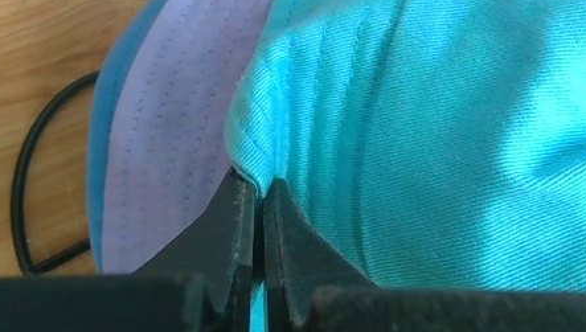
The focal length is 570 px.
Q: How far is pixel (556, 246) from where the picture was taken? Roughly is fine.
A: 114 mm
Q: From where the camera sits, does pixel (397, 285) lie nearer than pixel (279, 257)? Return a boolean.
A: false
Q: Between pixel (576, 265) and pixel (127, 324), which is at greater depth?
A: pixel (576, 265)
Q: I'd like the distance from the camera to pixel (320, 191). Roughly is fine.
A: 134 mm
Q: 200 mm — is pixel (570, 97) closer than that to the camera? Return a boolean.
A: true
